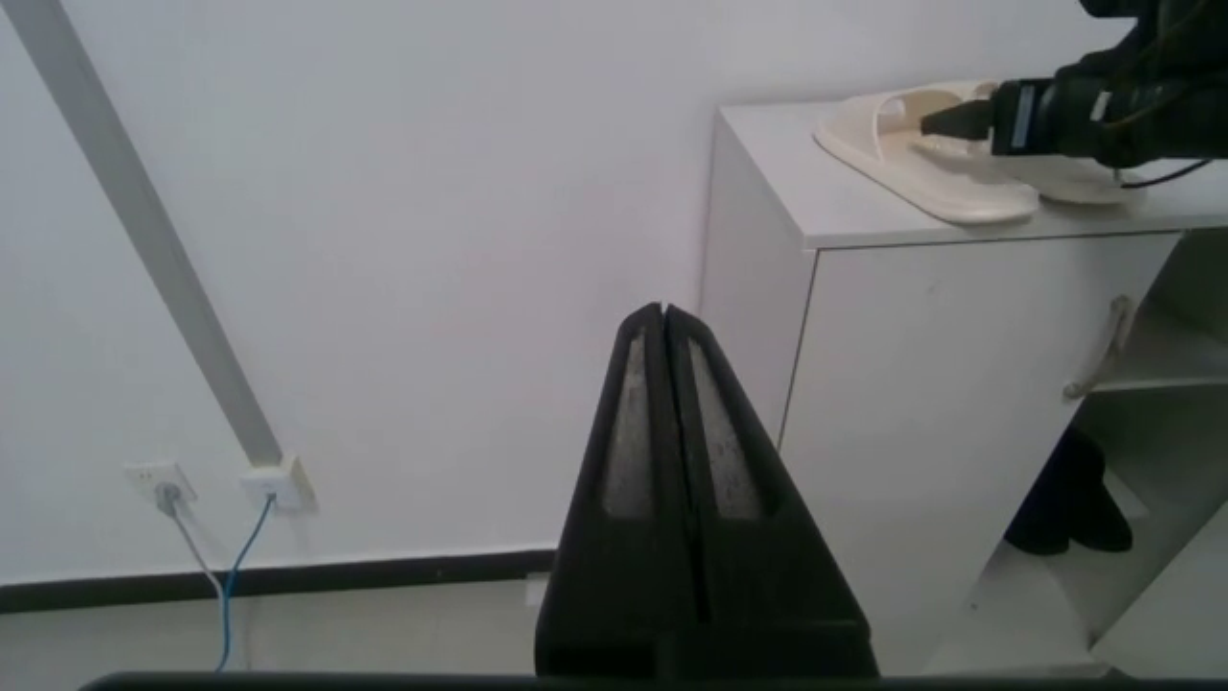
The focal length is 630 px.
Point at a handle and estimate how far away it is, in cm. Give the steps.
Pixel: (1077, 390)
Edges: (1078, 398), (1131, 302)
Size in pixels = sqrt((1131 - 1078)^2 + (398 - 302)^2) = 110 px
Physical size: about 9.2 cm
Distance from the camera = focal length * physical size / size in pixels = 630 * 9.2 / 110 = 52.7 cm
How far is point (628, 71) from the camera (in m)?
0.648
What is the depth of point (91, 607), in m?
1.118
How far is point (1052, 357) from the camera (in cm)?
51.5
